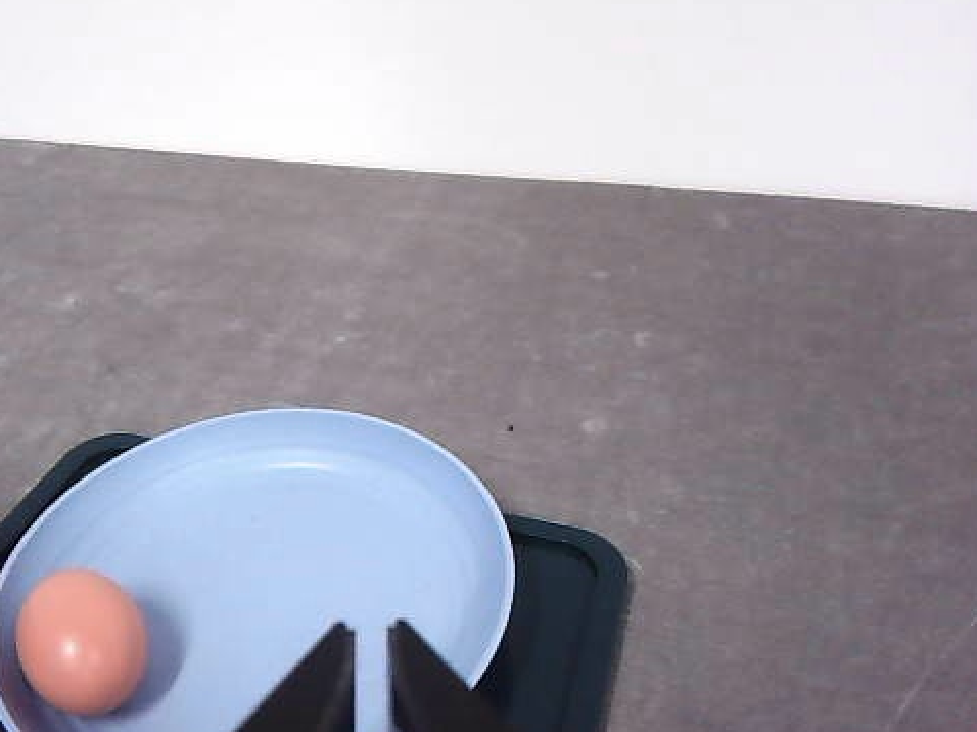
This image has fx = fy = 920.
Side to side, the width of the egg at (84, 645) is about 0.04 m.
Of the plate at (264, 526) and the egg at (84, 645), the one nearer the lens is the egg.
